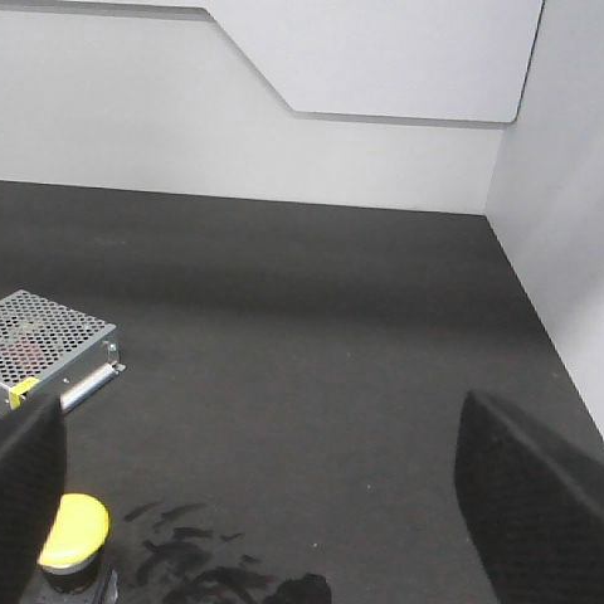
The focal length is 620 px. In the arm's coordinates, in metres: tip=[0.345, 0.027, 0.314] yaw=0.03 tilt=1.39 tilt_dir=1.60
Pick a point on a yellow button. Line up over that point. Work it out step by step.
Yellow button: pixel (79, 531)
Going straight down, the gripper lands: below the picture
Offset right in the picture ~ -0.076 m
Offset up in the picture ~ 0.103 m
Picture right, in the arm's axes = (cos(yaw), sin(yaw)) = (cos(0.03), sin(0.03)) = (1.000, 0.030)
Picture up, in the arm's axes = (-sin(yaw), cos(yaw)) = (-0.030, 1.000)
Move = offset right * picture right + offset up * picture up = -0.076 * (1.000, 0.030) + 0.103 * (-0.030, 1.000) = (-0.079, 0.101) m
Goal = tip + move = (0.345, 0.027) + (-0.079, 0.101) = (0.266, 0.128) m
Distance to move = sqrt((-0.079)**2 + 0.101**2) = 0.128 m
Lined up already (within 0.02 m)? 0.128 >= 0.02, so no
